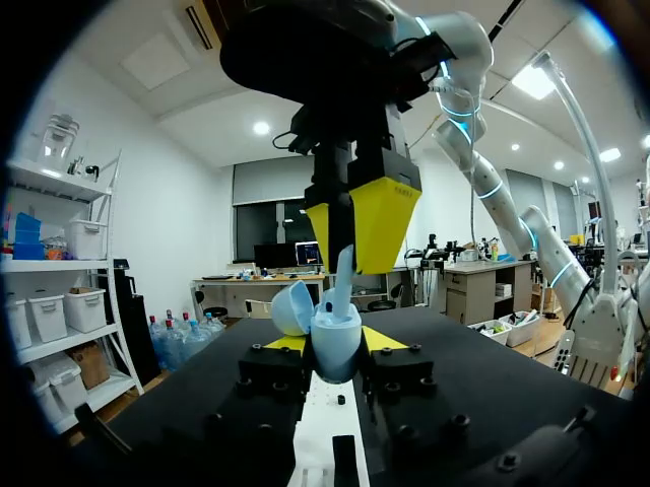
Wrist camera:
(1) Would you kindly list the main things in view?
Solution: In view are a white robot arm, black and yellow gripper parts, light blue plastic items, shelves with storage bins, large bottles, desks, and monitors.
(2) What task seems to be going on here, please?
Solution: Handling a light blue plastic object with a gripper
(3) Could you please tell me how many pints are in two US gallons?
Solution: 16 pints
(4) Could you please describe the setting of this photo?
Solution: It is an indoor lab or workshop with white walls, shelves, and desks.
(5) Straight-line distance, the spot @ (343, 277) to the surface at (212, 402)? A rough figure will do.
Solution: 0.32 meters
